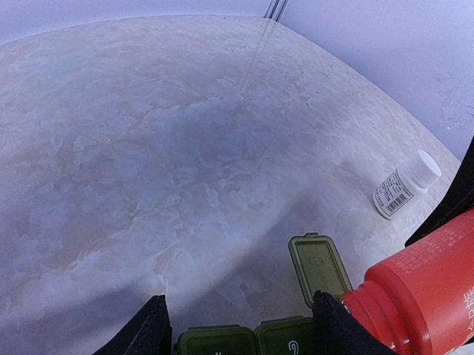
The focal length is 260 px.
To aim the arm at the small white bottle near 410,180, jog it 13.2 cm to the right and 1.0 cm up.
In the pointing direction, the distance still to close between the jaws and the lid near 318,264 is 2.9 cm.
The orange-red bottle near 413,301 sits 6.4 cm from the gripper's fingertips.
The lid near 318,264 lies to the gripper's right.
